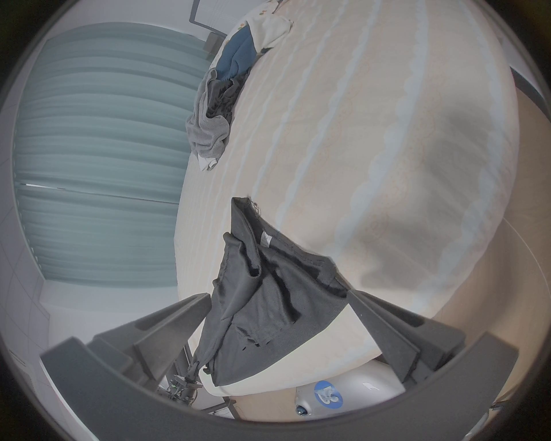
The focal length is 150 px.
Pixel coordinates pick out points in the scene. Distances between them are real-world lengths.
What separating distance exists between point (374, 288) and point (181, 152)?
67.15 inches

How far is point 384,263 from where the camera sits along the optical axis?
8.9cm

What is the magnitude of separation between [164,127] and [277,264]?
1633mm

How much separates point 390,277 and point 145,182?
1.847 meters

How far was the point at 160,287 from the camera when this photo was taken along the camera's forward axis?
2.002 meters

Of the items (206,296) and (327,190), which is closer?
(206,296)

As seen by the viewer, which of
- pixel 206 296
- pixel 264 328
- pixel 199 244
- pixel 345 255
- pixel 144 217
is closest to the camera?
pixel 206 296

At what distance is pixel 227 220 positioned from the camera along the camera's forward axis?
0.970 feet

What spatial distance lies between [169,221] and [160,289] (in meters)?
1.403

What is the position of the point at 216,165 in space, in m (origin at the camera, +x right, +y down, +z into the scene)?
(-0.172, -0.164, 0.400)

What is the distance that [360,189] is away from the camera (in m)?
0.108

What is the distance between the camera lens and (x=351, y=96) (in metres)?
0.111

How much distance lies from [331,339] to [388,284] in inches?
2.98

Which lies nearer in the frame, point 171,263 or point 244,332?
point 244,332

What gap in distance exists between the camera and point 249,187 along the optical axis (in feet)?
0.787

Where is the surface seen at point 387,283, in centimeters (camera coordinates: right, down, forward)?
(8.0, 4.4, 8.6)

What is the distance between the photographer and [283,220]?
17.3 cm

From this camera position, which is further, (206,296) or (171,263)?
(171,263)

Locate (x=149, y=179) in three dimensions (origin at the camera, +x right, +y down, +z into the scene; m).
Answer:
(-1.286, -0.433, 1.199)

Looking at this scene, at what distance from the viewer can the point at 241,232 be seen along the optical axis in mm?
211

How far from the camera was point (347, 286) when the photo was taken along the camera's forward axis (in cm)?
10.8

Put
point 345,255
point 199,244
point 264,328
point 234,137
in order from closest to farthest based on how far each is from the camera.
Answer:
point 345,255 → point 264,328 → point 234,137 → point 199,244

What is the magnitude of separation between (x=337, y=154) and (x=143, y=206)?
1.916m
